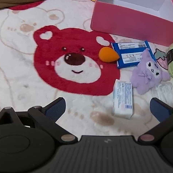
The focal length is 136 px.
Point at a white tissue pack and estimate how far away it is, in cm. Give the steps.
Pixel: (123, 100)
Opposite edges: (113, 98), (133, 99)
Size in pixels = √((133 − 113)² + (99 − 98)²) = 20 px
Real size ≈ 4.9 cm
Depth = focal length × real size ÷ size in pixels = 136 × 4.9 ÷ 20 = 33.3 cm
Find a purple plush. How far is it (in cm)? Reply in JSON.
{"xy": [148, 74], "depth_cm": 34.5}
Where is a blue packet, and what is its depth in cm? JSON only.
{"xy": [132, 54], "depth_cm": 39.0}
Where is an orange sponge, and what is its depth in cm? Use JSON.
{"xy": [108, 54], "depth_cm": 35.6}
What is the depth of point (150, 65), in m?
0.357
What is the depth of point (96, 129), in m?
0.272
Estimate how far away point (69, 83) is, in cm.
31.7
